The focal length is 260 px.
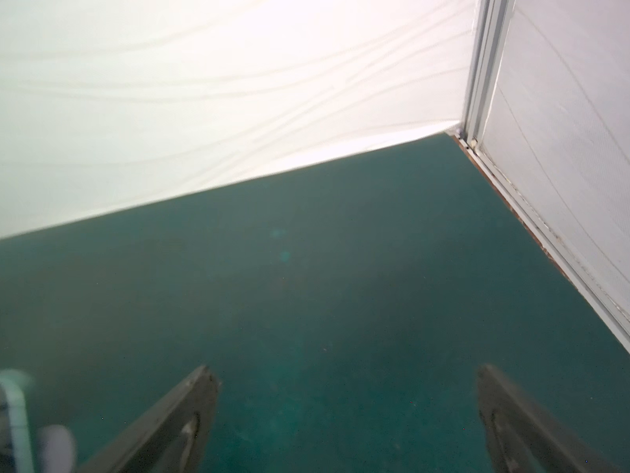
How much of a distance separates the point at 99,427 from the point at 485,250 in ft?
1.445

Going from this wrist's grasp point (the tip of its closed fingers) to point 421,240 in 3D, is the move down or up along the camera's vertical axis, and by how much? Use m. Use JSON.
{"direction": "up", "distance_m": 0.045}

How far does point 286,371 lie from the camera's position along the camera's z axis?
10.49 inches

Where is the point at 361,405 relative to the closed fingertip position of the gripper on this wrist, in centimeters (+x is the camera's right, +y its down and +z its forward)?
(3.5, 9.0, 13.9)

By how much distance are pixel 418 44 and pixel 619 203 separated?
1.030 feet

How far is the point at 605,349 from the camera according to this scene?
0.723 feet

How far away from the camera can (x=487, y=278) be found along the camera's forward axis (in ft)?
0.928

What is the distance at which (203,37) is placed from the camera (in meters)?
0.359

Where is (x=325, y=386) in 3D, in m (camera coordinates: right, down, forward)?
(0.010, 0.132, 0.250)

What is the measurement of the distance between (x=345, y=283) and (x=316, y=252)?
6.1cm

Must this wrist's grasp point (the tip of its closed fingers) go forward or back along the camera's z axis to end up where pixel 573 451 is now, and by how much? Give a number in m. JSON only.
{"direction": "back", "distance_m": 0.038}

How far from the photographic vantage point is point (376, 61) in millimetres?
394

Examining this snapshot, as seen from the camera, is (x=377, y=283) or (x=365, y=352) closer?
(x=365, y=352)

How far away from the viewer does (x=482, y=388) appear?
9.3cm

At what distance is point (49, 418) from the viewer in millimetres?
286

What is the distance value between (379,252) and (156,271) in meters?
0.307

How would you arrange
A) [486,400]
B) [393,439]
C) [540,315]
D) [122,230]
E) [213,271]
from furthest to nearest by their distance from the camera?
[122,230] → [213,271] → [540,315] → [393,439] → [486,400]

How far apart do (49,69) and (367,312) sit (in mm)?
502

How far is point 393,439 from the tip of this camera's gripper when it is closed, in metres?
0.170

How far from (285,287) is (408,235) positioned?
0.170 meters

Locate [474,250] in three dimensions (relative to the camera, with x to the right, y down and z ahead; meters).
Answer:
(0.193, 0.016, 0.308)

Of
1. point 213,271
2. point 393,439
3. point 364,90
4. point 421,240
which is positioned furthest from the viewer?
point 364,90

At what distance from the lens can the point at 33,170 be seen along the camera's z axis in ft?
1.513

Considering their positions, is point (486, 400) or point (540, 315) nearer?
point (486, 400)

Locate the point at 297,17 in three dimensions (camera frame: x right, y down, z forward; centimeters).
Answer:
(-2.2, -27.1, 35.1)

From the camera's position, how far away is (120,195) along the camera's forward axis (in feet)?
1.650
